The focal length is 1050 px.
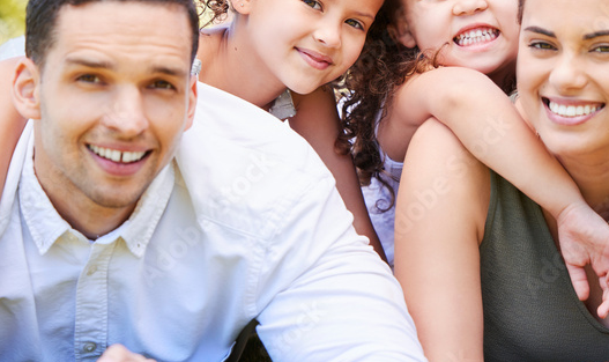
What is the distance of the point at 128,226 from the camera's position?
104 inches

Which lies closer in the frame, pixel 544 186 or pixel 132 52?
pixel 132 52

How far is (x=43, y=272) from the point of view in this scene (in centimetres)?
269

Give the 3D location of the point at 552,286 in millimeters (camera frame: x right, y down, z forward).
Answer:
(695, 294, 2943)

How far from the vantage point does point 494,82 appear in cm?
346

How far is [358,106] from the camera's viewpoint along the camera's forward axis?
3.76 m

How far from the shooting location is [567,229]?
2.83 meters

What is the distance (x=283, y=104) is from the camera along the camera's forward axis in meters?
3.88

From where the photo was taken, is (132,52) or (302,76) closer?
(132,52)

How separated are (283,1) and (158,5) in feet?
3.80

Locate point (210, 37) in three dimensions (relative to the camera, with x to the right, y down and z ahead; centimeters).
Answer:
(-34, -52, 385)

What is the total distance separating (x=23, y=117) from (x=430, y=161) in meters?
1.14

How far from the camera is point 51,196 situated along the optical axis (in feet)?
8.80

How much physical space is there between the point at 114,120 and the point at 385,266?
83cm

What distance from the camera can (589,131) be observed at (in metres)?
2.75

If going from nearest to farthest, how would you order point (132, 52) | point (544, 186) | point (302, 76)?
point (132, 52)
point (544, 186)
point (302, 76)

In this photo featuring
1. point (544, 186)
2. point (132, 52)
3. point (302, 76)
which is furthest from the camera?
point (302, 76)

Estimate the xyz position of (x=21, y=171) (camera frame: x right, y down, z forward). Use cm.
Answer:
(-73, -2, 274)

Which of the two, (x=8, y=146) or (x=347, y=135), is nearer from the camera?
(x=8, y=146)

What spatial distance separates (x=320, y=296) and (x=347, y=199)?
1.07 metres

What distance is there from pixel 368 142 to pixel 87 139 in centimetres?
145

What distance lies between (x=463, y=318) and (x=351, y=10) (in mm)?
1247

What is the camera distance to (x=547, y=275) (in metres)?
2.95
